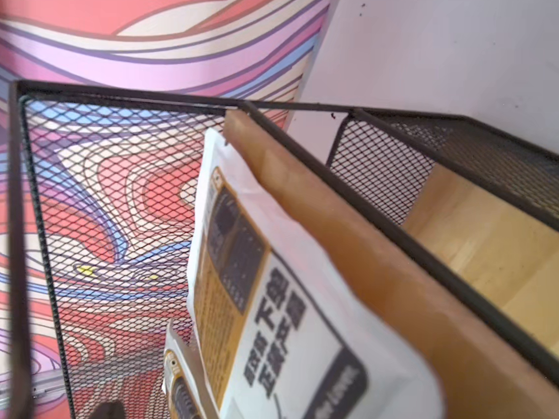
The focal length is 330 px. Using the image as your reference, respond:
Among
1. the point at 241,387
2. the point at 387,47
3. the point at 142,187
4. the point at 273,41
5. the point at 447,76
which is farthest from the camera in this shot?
the point at 142,187

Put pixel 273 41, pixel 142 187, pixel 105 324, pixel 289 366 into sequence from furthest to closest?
pixel 105 324 → pixel 142 187 → pixel 273 41 → pixel 289 366

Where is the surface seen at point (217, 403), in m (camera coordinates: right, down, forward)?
(-0.025, 0.071, 0.123)

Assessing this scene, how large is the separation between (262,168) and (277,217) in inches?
1.12

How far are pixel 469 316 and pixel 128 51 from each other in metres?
0.34

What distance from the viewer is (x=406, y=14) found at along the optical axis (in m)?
0.28

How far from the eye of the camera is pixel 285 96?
40.8cm

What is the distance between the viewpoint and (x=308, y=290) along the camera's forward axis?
0.262 ft

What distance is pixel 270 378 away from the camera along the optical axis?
9.2 cm

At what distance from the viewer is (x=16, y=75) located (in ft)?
0.91

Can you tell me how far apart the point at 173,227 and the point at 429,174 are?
351 millimetres

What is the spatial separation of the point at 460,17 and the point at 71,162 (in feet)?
1.23

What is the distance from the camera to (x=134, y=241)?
1.530ft

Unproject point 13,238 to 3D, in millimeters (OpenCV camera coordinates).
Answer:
(-54, 5, 59)

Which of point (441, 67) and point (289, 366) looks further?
point (441, 67)

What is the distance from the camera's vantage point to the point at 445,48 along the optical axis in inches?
10.09

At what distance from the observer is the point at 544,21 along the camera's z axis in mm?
211

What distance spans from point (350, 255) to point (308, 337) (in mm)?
23

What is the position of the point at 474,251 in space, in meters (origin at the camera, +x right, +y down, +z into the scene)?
(0.115, 0.025, 0.221)

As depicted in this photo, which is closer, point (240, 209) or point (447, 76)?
point (240, 209)

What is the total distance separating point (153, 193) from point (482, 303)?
0.41 m

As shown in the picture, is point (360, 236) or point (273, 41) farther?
point (273, 41)

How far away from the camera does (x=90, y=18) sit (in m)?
0.28
